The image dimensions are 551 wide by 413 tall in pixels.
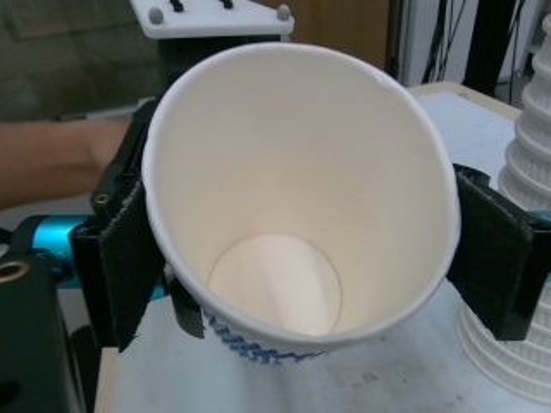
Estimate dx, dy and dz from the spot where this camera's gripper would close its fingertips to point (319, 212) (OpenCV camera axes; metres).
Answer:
(0.010, -0.004, 0.024)

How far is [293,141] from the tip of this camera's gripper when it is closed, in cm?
2.8

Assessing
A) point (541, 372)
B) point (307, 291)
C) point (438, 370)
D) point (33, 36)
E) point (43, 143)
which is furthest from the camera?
point (33, 36)

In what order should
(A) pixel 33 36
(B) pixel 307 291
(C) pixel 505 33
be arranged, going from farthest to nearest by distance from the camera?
(A) pixel 33 36
(C) pixel 505 33
(B) pixel 307 291

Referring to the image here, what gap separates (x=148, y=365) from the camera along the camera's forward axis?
25.8 centimetres

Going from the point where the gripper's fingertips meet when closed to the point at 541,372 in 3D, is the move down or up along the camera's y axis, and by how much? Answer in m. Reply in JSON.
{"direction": "down", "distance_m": 0.083}

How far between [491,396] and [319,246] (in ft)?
0.55

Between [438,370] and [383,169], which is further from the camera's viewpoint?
[438,370]

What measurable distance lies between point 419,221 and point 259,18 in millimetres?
111

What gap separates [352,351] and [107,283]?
8.47 inches

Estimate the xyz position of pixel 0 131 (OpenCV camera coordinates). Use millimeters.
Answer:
(-215, -59, 286)

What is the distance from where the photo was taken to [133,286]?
82 millimetres

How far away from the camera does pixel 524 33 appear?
85.73 inches

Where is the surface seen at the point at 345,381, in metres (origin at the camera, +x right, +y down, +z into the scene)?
(0.044, 0.110, 0.236)

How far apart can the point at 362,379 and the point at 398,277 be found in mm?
167

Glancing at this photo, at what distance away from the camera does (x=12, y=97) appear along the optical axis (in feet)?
6.77

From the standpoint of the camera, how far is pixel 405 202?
0.336 feet

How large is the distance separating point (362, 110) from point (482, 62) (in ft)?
4.42

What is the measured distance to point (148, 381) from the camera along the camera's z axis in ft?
0.81

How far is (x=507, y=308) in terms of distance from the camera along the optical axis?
0.08 metres

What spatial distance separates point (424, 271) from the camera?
0.295ft

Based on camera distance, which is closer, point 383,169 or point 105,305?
point 105,305

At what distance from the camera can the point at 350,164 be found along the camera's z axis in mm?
118

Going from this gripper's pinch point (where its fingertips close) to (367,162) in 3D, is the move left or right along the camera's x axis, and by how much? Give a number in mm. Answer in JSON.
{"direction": "right", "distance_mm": 21}

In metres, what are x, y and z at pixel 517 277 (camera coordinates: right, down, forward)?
(0.049, 0.014, 0.077)

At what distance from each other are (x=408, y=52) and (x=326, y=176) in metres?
2.12

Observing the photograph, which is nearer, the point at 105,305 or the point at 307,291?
the point at 105,305
